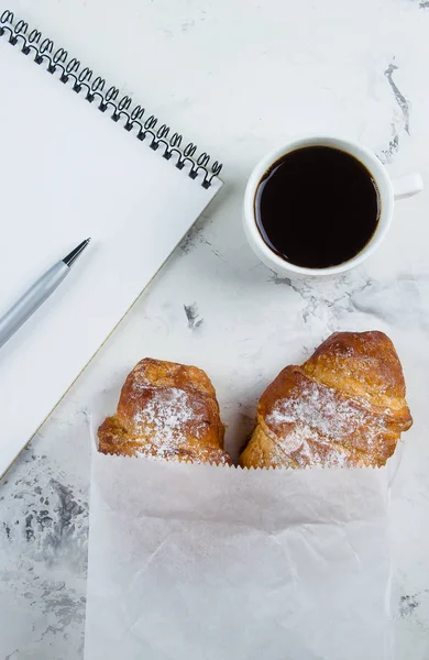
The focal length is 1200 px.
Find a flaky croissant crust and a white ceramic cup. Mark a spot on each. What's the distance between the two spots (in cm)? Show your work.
Flaky croissant crust: at (332, 408), depth ~ 67.8 cm
White ceramic cup: at (371, 166), depth ~ 71.4 cm
Difference across the image ~ 14.4 cm
Depth difference = 71.4 - 67.8 = 3.6 cm
Total distance = sqrt(difference across the image**2 + depth difference**2) = sqrt(14.4**2 + 3.6**2) = 14.8 cm
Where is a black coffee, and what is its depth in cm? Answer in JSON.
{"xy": [317, 207], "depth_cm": 72.0}
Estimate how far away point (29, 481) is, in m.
0.76
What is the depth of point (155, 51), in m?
0.78
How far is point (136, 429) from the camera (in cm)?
68.6
